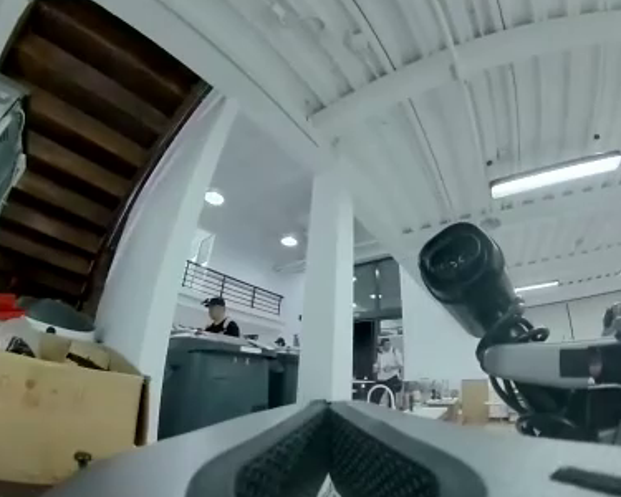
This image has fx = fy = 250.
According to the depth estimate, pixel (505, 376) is 0.13 m from the camera.
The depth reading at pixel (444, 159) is 1.94 m.
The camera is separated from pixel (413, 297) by 5.90 m.
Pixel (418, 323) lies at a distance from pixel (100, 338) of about 5.97 m.
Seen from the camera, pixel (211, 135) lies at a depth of 1.22 m.
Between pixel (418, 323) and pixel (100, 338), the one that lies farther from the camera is pixel (418, 323).
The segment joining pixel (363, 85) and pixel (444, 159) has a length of 0.96 m.
